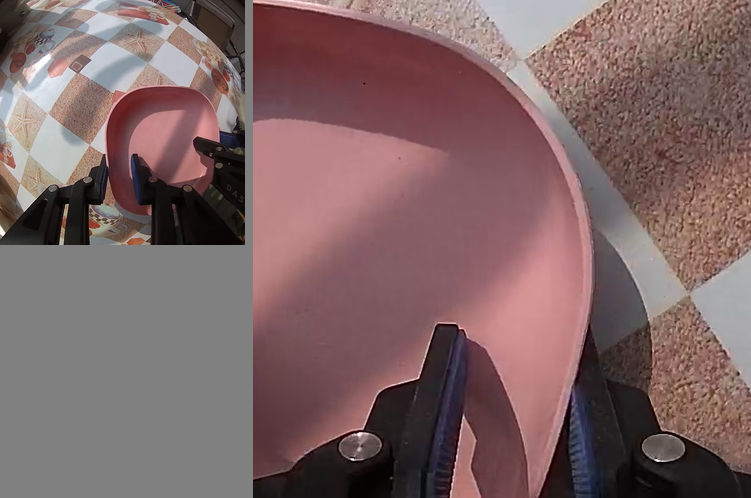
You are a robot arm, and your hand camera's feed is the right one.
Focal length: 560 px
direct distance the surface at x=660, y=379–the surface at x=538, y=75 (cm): 8.1
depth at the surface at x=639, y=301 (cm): 13.3
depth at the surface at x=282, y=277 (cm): 13.0
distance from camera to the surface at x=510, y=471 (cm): 12.5
